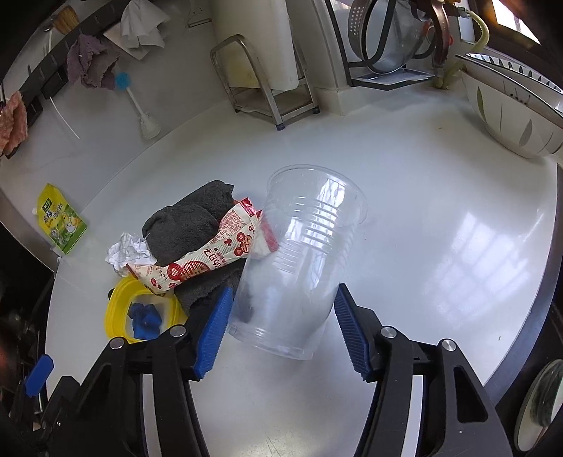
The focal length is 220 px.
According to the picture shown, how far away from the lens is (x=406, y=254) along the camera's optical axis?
13.6 cm

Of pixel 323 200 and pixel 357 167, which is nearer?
pixel 323 200

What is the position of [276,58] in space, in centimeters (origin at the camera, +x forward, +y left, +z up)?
(19.1, 0.8, 21.7)

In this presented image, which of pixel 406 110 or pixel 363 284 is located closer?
pixel 363 284

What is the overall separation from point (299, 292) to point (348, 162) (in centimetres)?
16.4

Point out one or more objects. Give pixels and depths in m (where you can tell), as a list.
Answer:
- clear plastic cup [299,260]
- red-and-white snack wrapper [208,260]: 0.130 m
- yellow plastic lid [120,309]: 0.146 m
- white bowl [510,116]
- dark grey cloth [187,221]: 0.162 m

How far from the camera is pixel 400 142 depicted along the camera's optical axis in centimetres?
20.9

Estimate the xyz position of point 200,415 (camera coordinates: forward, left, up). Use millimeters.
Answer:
(106, 58, -124)

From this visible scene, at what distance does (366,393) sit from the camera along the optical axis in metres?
0.093

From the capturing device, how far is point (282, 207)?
113 mm

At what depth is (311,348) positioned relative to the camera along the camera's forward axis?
10.3 cm

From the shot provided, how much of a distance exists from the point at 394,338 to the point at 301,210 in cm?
7.4

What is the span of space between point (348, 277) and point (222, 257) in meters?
0.084

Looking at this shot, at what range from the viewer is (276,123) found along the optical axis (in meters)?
0.292

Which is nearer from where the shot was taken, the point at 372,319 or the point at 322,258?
the point at 372,319

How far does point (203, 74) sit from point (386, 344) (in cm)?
53.5

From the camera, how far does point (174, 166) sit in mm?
354

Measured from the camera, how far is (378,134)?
22.9 cm
